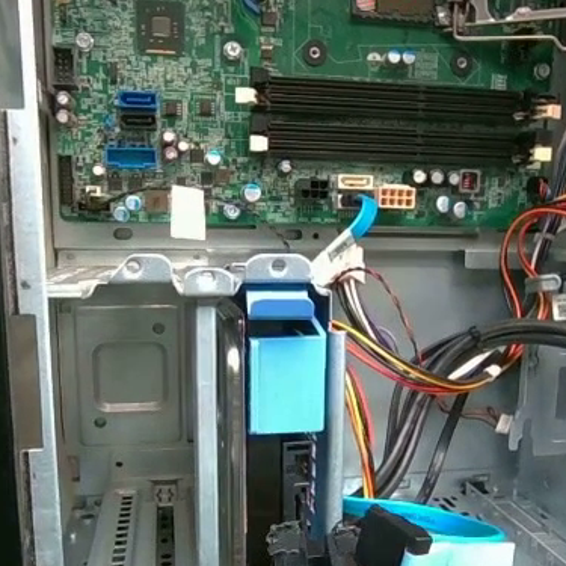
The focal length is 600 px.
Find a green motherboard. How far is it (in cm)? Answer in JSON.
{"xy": [343, 52], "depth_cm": 28.4}
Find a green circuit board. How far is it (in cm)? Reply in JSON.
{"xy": [109, 11], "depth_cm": 26.4}
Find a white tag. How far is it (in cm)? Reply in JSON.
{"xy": [189, 225], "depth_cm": 23.2}
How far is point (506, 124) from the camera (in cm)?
29.9
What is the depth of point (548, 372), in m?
0.284
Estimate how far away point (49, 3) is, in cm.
25.9
